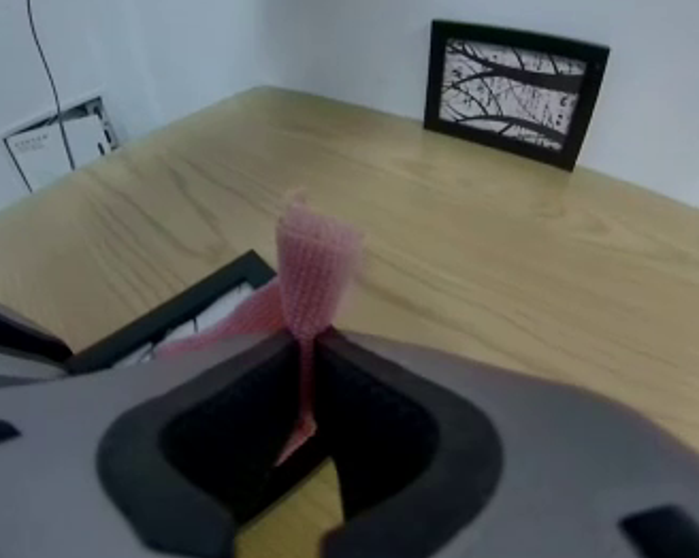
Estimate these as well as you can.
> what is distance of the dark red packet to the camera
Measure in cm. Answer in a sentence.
I can't find the dark red packet in this picture.
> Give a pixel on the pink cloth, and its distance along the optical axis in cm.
(x=318, y=252), 10.6cm
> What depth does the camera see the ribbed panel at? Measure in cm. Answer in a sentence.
This image doesn't seem to have a ribbed panel in it.
